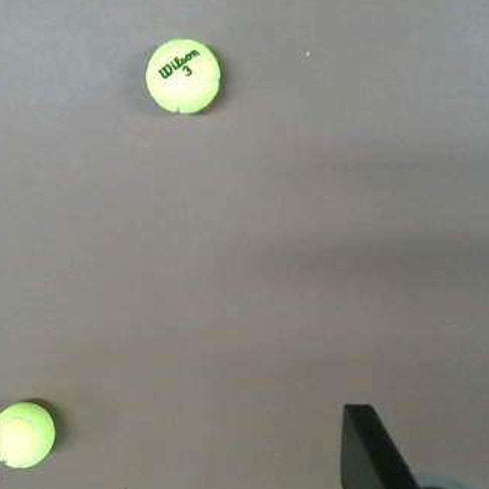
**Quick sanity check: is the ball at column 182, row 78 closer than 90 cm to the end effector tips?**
yes

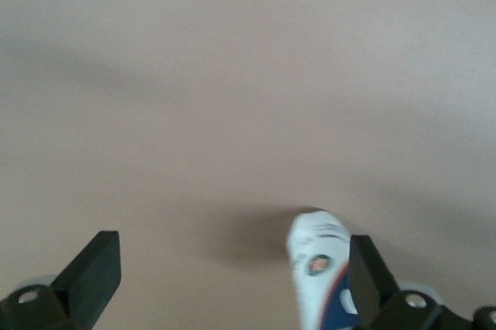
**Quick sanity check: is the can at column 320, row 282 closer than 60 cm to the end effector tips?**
yes

